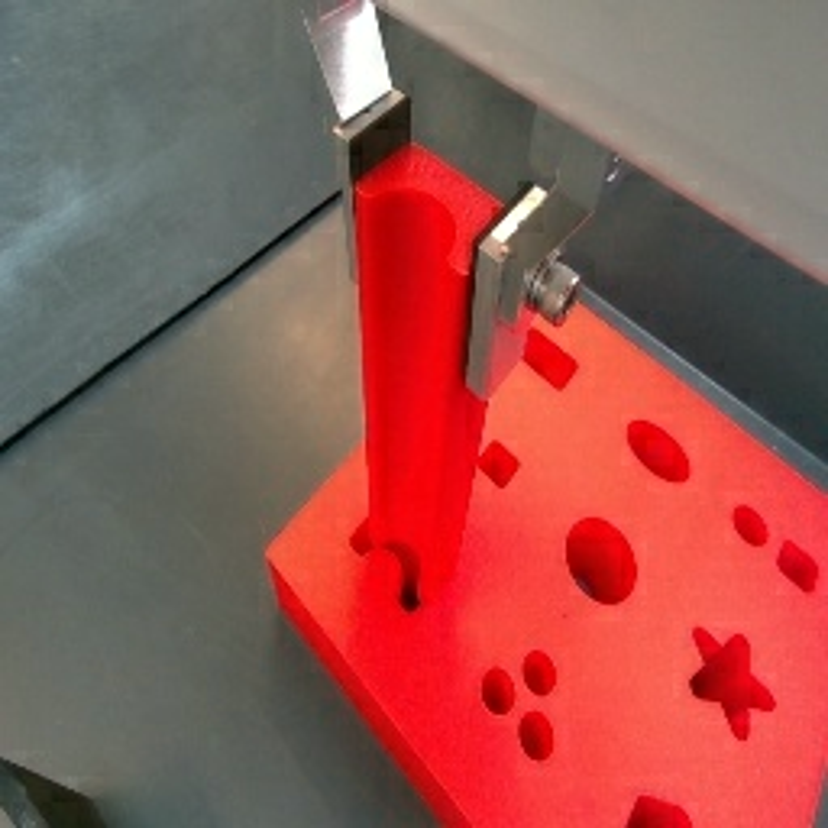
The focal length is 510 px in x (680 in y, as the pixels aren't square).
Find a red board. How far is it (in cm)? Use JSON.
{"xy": [629, 625], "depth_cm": 23.1}
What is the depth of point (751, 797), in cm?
20.2
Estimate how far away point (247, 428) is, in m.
0.323
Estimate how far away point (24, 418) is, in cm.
30.5
